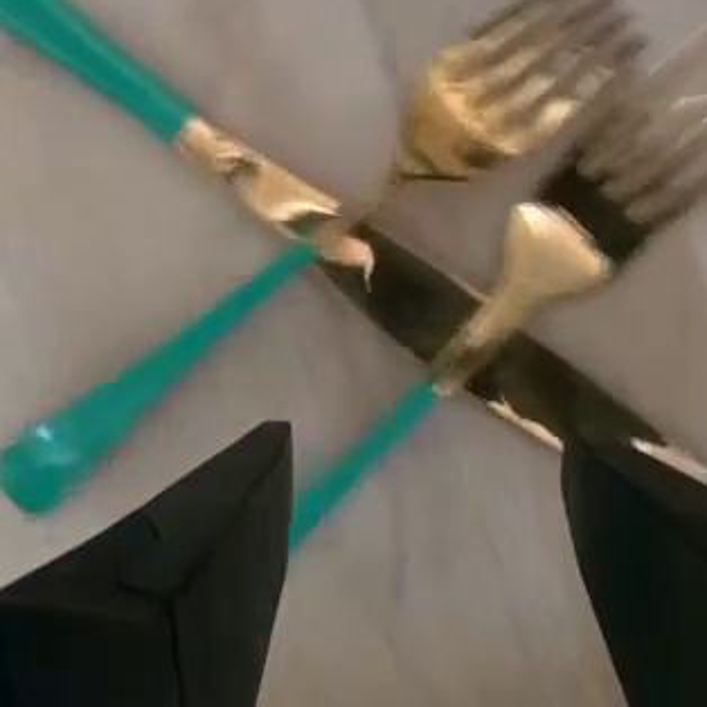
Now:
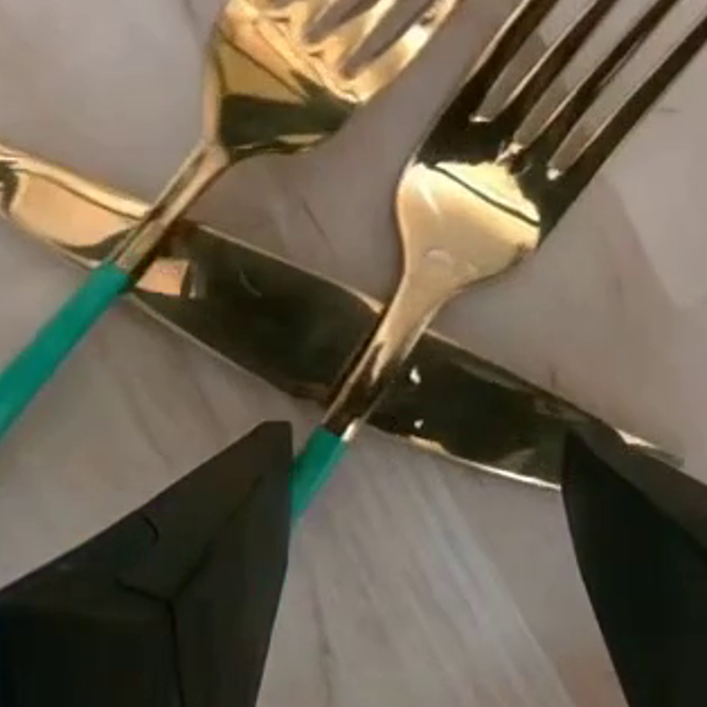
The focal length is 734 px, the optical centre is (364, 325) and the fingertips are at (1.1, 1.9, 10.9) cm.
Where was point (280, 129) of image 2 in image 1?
[445, 165]
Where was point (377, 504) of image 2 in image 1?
[459, 451]
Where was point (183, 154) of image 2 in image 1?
[375, 174]
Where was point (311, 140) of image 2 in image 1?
[471, 176]
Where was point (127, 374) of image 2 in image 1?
[301, 323]
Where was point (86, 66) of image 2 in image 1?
[315, 103]
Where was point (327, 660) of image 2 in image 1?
[401, 569]
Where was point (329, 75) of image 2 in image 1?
[490, 132]
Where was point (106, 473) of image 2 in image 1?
[272, 395]
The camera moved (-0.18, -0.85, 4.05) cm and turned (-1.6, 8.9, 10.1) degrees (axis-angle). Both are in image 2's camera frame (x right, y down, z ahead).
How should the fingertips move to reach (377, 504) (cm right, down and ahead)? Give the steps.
Same point in image 1: (459, 451)
Lens distortion: small
Corrected for the turn = (459, 451) rotated by (1.6, -8.9, -10.1) degrees = (363, 421)
Parallax in y = 421 - 504 = -83 px
Pixels from centre = 421 - 325 = 96 px
Depth = (focal length * move down - pixels from centre * move ahead) / parallax = (734 * (-0.85) - 96 * 4.05) / (-83) = (-623.9 - 388.8) / (-83) = -1012.7 / (-83) = 12.2 cm
Right of the camera = (x - centre x) * depth / focal length = (377 - 364) * 12.2 / 734 = 0.2 cm
Down from the camera = (y - centre y) * depth / focal length = (504 - 325) * 12.2 / 734 = 3.0 cm
From the fingertips = (right, down, depth) - fingertips = (0.2, 3.0, 12.2) - (1.1, 1.9, 10.9) = (-0.9, 1.1, 1.3) cm
If I closed now, would that point be between the fingertips? maybe
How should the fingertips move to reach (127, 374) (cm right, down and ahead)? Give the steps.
Same point in image 1: (301, 323)
Lens distortion: small
Corrected for the turn = (301, 323) rotated by (1.6, -8.9, -10.1) degrees = (183, 324)
Parallax in x = 183 - 127 = 56 px
Pixels from centre = 183 - 364 = -181 px
Depth = (focal length * move right - pixels from centre * move ahead) / parallax = (734 * (-0.18) - (-181) * 4.05) / 56 = (-132.12 - (-733.05)) / 56 = 600.93 / 56 = 10.7 cm
Right of the camera = (x - centre x) * depth / focal length = (127 - 364) * 10.7 / 734 = -3.5 cm
Down from the camera = (y - centre y) * depth / focal length = (374 - 325) * 10.7 / 734 = 0.7 cm
From the fingertips = (right, down, depth) - fingertips = (-3.5, 0.7, 10.7) - (1.1, 1.9, 10.9) = (-4.6, -1.2, -0.2) cm
If I closed now, would that point be between the fingertips? maybe
